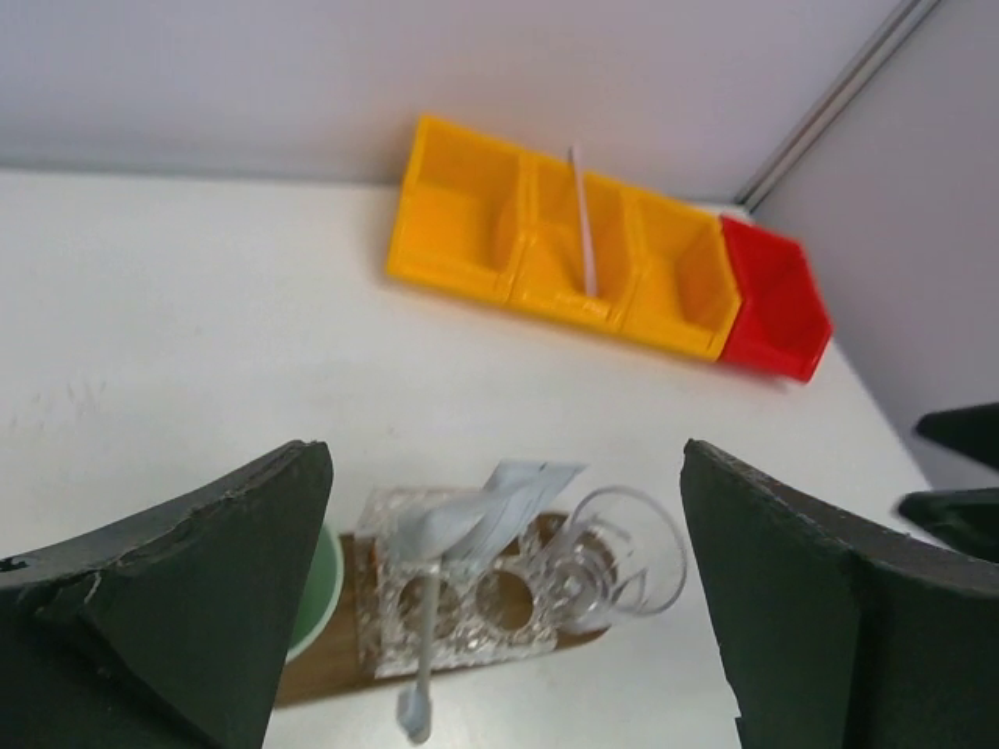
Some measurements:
Query: What distance is the mint-green cup from the robot's fingertips? In cm, please.
Result: 19.0 cm.
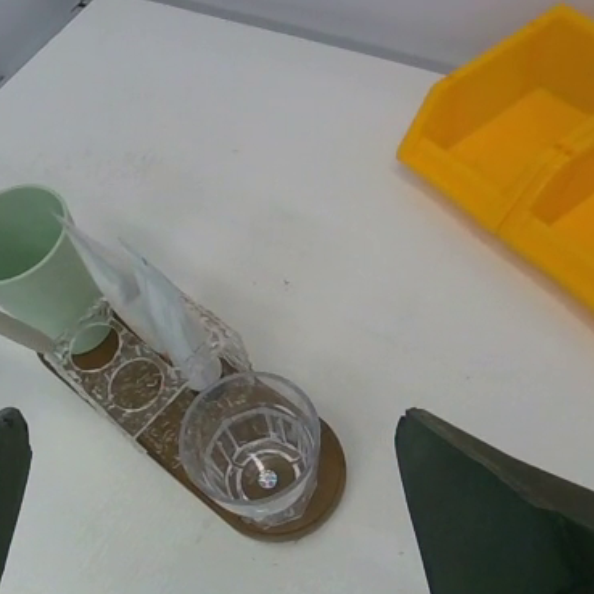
Query: What distance is the mint-green cup from the robot's fingertips? In cm, please.
Result: 39.1 cm.
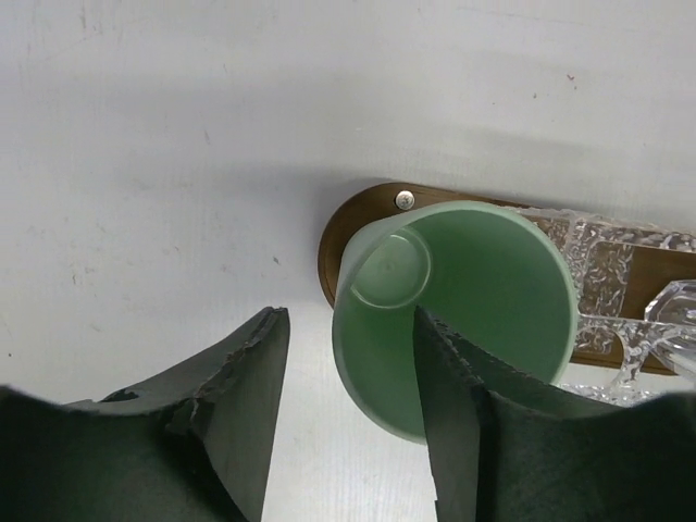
Query: What distance is the mint-green cup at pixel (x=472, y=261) from the robot's fingertips? In cm, please.
Result: 8.6 cm.
